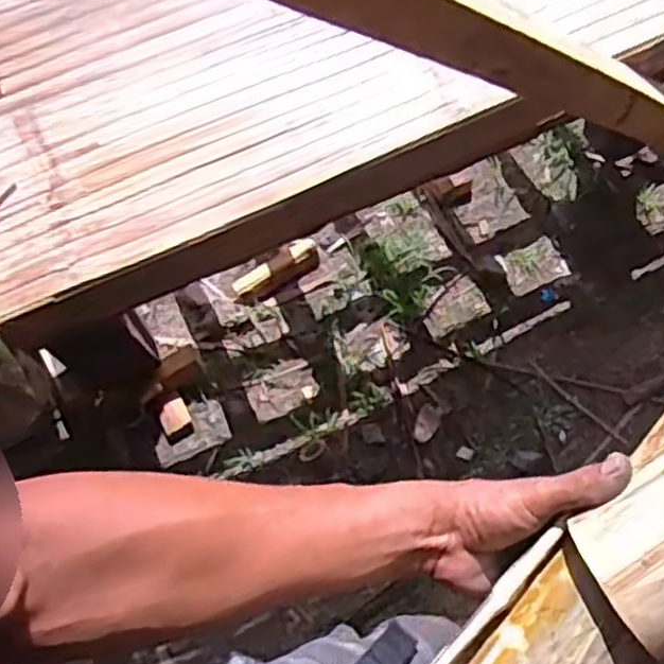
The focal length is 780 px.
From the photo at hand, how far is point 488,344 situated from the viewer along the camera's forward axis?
1599 millimetres

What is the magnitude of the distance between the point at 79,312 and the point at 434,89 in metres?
0.407

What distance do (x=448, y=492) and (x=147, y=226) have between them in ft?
1.439

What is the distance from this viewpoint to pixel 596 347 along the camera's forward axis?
1.532m

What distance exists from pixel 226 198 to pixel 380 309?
93.3cm

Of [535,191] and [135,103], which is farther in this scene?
[535,191]

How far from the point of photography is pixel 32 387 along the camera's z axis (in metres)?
0.794

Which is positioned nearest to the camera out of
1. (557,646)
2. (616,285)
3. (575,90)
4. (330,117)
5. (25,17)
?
(557,646)

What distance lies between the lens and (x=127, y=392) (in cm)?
159.0

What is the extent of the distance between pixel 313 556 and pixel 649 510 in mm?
183

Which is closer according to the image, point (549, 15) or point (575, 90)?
point (575, 90)

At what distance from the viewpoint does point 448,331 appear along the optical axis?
5.405 ft

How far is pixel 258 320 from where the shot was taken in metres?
1.727

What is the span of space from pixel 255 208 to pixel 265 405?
0.916 metres

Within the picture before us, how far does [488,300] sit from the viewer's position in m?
1.644

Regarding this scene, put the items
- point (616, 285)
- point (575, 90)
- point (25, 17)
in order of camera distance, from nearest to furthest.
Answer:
1. point (575, 90)
2. point (25, 17)
3. point (616, 285)

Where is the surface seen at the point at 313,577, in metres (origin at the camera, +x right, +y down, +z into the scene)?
(-0.008, 0.135, 0.434)

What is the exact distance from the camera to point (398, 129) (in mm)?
784

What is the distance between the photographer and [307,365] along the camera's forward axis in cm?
165.0

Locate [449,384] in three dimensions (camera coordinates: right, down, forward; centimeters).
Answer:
(24.6, 10.7, 157.7)

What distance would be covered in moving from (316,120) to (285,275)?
0.947 m

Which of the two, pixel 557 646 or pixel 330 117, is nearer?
pixel 557 646

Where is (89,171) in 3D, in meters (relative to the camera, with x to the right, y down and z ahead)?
(-0.234, -0.161, 0.826)
